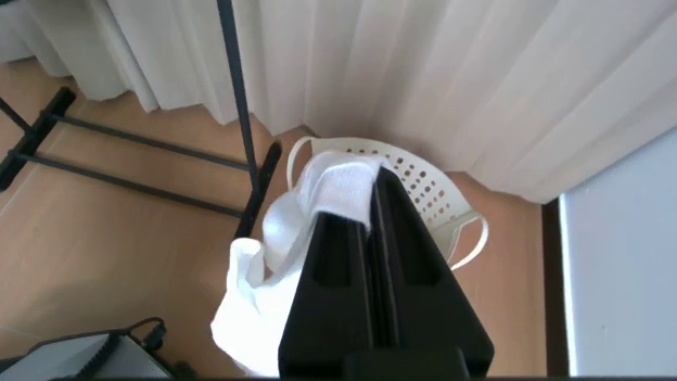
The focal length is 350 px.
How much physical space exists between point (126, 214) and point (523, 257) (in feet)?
4.196

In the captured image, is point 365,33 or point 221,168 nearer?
point 365,33

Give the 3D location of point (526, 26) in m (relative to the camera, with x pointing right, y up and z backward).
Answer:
(0.385, 0.336, -0.718)

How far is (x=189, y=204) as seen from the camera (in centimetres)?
110.8

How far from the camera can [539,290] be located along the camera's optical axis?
1125mm

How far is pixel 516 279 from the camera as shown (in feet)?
3.706

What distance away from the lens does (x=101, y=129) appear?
1.181 m

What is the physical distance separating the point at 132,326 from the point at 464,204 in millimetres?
927

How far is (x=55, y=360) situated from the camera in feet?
2.216

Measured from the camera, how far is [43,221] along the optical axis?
1.034 m

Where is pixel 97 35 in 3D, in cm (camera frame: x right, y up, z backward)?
(-71.3, 45.8, -102.2)

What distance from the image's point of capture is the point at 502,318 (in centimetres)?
106.7

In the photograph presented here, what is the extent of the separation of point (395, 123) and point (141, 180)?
0.829 meters

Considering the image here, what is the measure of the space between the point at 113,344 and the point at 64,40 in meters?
0.862

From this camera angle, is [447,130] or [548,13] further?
[447,130]

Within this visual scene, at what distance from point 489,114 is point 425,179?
247 millimetres

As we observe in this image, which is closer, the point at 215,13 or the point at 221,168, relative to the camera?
the point at 215,13

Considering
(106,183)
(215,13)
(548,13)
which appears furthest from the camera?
(106,183)

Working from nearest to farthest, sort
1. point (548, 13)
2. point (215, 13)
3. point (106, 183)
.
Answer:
1. point (548, 13)
2. point (215, 13)
3. point (106, 183)

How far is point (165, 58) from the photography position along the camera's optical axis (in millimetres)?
1027

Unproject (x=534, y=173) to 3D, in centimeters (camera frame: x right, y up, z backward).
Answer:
(62.1, 5.6, -111.8)

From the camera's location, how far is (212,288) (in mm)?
1007

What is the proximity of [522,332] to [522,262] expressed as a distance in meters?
0.224
